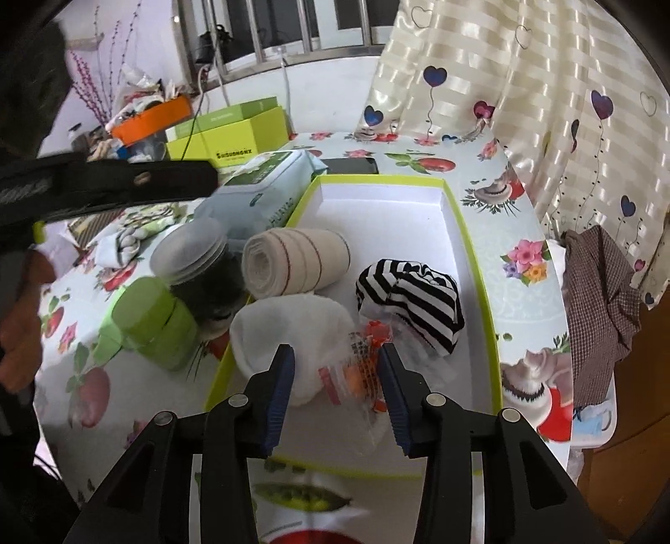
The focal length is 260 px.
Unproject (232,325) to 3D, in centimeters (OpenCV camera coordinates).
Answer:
(-6.1, 2.4, 14.3)

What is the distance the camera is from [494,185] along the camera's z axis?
0.921 ft

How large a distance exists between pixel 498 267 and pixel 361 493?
21.2 centimetres

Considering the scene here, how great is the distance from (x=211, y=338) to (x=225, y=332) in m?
0.01

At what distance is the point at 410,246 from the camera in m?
0.23

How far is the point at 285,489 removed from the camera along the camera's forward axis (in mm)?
110

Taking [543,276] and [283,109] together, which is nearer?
[543,276]

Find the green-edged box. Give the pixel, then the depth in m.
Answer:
[468, 268], 0.179 m

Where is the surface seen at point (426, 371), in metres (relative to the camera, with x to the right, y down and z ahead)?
(0.058, 0.055, 0.149)

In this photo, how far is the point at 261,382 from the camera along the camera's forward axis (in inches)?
3.34

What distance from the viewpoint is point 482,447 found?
6.0 cm

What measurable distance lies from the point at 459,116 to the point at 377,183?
1.033ft

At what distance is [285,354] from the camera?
10.3cm

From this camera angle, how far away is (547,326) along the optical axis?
144mm

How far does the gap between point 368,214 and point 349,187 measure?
4.4cm

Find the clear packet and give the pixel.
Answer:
(364,373)

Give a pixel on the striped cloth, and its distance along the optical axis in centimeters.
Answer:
(412, 305), 15.1 centimeters

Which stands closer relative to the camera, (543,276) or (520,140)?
(543,276)

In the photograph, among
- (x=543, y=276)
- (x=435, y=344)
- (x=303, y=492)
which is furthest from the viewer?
(x=543, y=276)

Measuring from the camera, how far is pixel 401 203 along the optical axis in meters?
0.29
